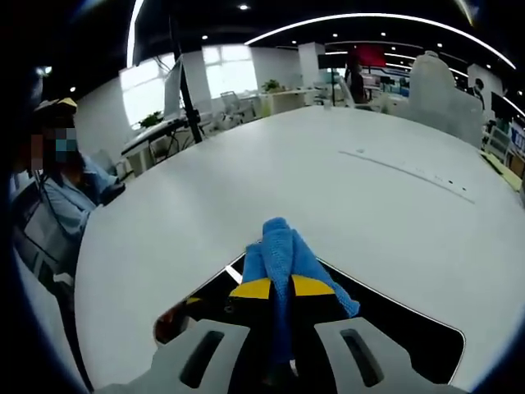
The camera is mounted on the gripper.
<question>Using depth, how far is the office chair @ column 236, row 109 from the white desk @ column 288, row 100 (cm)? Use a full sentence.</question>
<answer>A straight line from the office chair @ column 236, row 109 to the white desk @ column 288, row 100 would be 122.5cm long.</answer>
